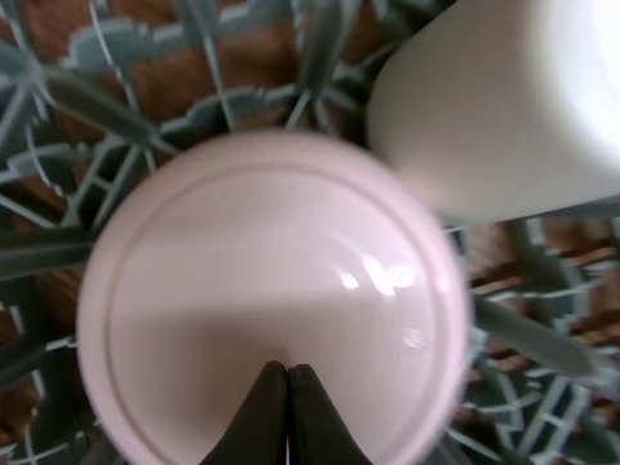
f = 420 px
For the spot at pixel [346, 395] versus the spot at pixel [14, 319], closer to the camera is the spot at pixel [346, 395].
The spot at pixel [153, 163] appears at a camera distance of 175mm.
The distance between the camera and the spot at pixel [156, 233] comes out to 95mm.
